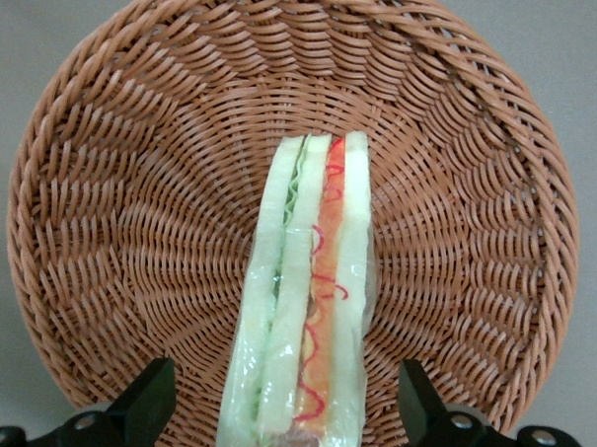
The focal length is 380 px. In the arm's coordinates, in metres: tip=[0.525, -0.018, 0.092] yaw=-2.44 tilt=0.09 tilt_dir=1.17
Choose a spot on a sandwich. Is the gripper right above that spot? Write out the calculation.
Sandwich: pixel (302, 317)
Spot straight below the gripper: (290, 364)
Error right in the image: about 0.007 m
Error up in the image: about 0.025 m
Image right, in the arm's axes = (cos(yaw), sin(yaw)) = (cos(-2.44), sin(-2.44)) = (-0.764, -0.645)
Image up, in the arm's axes = (-sin(yaw), cos(yaw)) = (0.645, -0.764)
Move = error right * image right + error up * image up = 0.007 * (-0.764, -0.645) + 0.025 * (0.645, -0.764) = (0.011, -0.024) m
Target = tip + move = (0.525, -0.018) + (0.011, -0.024) = (0.536, -0.042) m
Length of the move = sqrt(0.011^2 + (-0.024)^2) = 0.026 m
Lined up (within 0.02 m)? 0.026 >= 0.02, so no
